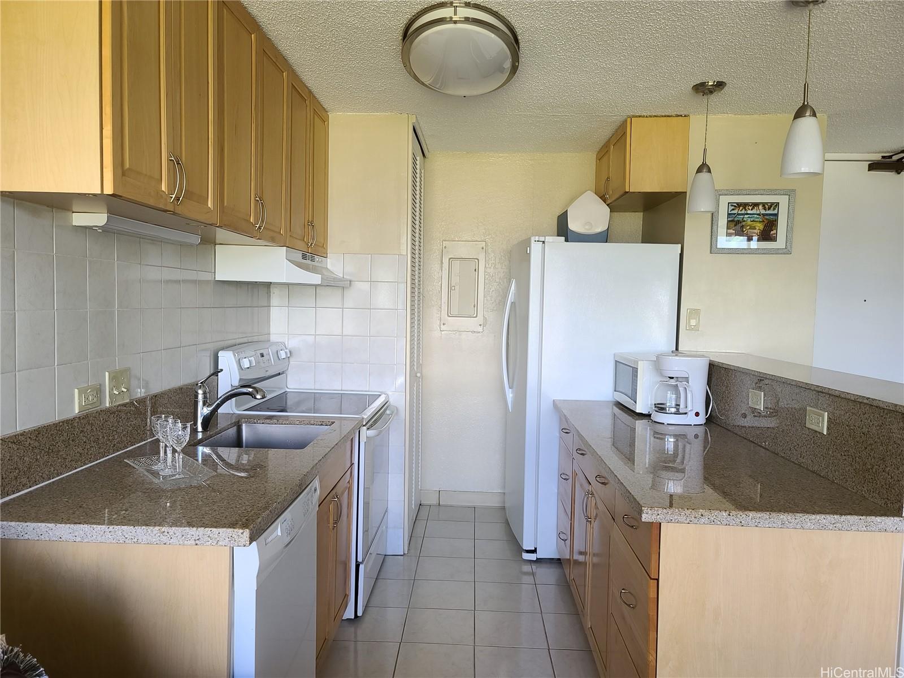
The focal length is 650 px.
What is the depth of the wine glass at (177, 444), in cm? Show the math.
Edges: (187, 423), (176, 474)
Real span ≈ 15.1 cm
Span in the image = √((187 − 176)² + (474 − 423)²) = 52 px
Depth = focal length × real span ÷ span in the image = 650 × 15.1 ÷ 52 = 188.8 cm
